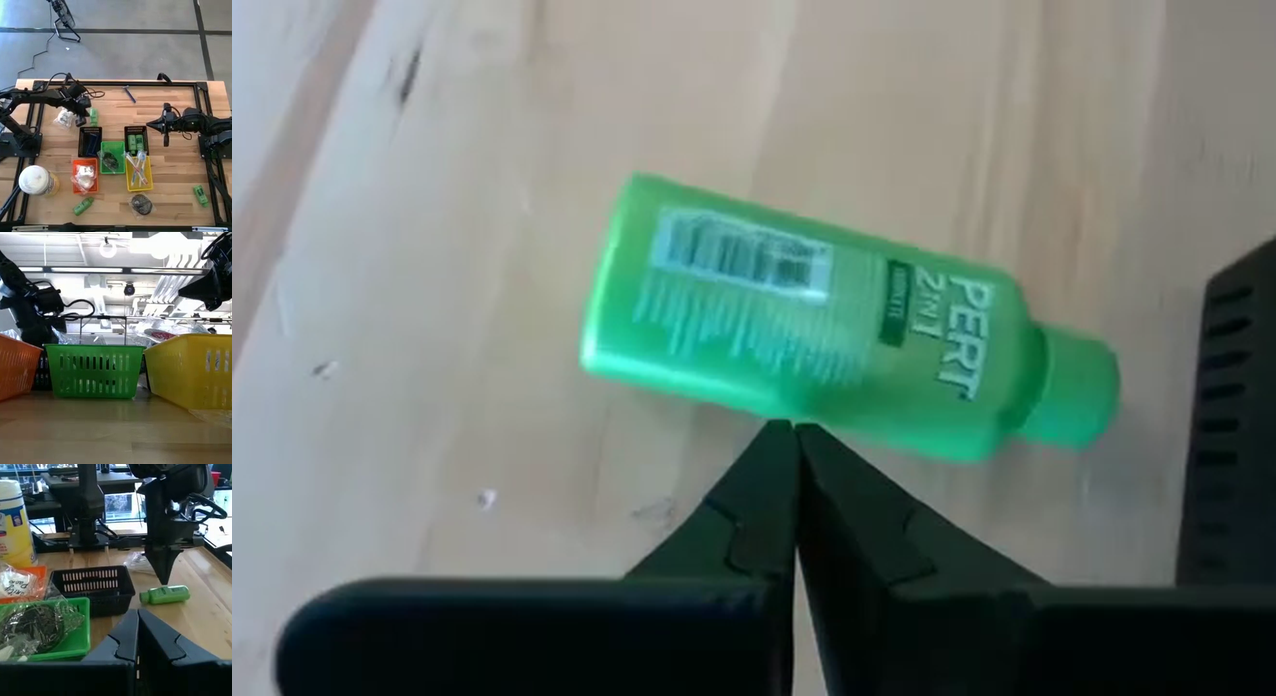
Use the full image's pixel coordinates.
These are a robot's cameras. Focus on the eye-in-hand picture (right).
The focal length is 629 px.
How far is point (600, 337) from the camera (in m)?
0.105
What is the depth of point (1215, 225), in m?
0.148
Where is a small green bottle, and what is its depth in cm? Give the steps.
Location: (830, 320)
Edges: (598, 268), (1116, 398)
Apparent size = √((1116 - 598)² + (398 - 268)²) = 534 px
True size ≈ 9.7 cm
Depth = focal length · true size / apparent size = 629 · 9.7 / 534 = 11.4 cm
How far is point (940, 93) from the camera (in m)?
0.145
